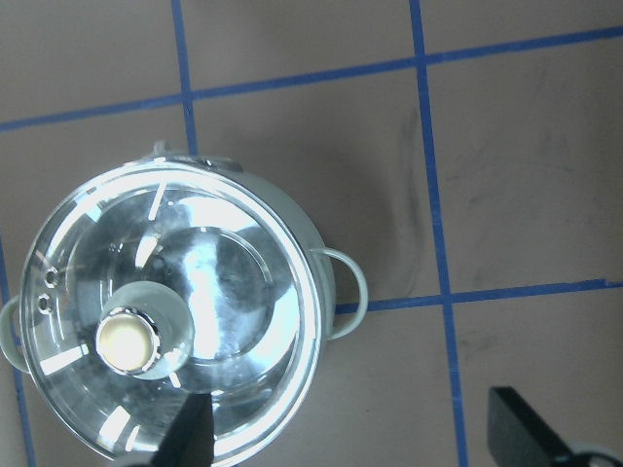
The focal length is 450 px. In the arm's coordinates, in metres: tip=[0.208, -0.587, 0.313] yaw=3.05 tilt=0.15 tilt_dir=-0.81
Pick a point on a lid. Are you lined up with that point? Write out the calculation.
Lid: at (167, 223)
Spot straight below the gripper: (358, 306)
Offset right in the picture ~ -0.160 m
Offset up in the picture ~ 0.070 m
Picture right, in the arm's axes = (cos(yaw), sin(yaw)) = (cos(3.05), sin(3.05)) = (-0.996, 0.091)
Picture up, in the arm's axes = (-sin(yaw), cos(yaw)) = (-0.091, -0.996)
Move = offset right * picture right + offset up * picture up = -0.160 * (-0.996, 0.091) + 0.070 * (-0.091, -0.996) = (0.153, -0.084) m
Target = tip + move = (0.208, -0.587) + (0.153, -0.084) = (0.361, -0.671) m
Length of the move = sqrt(0.153**2 + (-0.084)**2) = 0.175 m
Lined up (within 0.02 m)? 0.175 >= 0.02, so no
